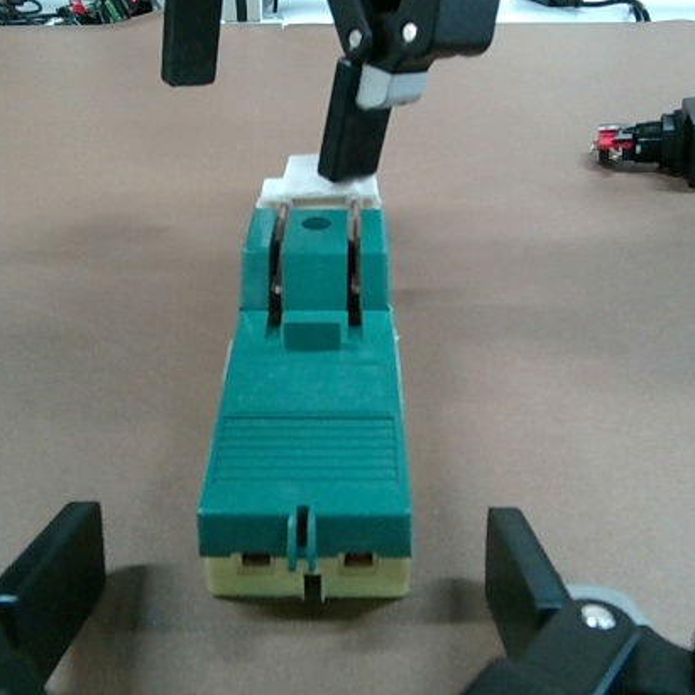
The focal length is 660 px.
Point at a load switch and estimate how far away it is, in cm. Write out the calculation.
Location: (306, 393)
Edge pixels: (225, 377), (399, 377)
Span in pixels = 399 − 225 = 174 px
True span ≈ 4.2 cm
Depth = focal length × true span / span in pixels = 660 × 4.2 / 174 = 15.9 cm
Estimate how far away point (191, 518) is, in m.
0.16
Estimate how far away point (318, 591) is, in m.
0.14
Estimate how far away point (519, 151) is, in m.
0.37
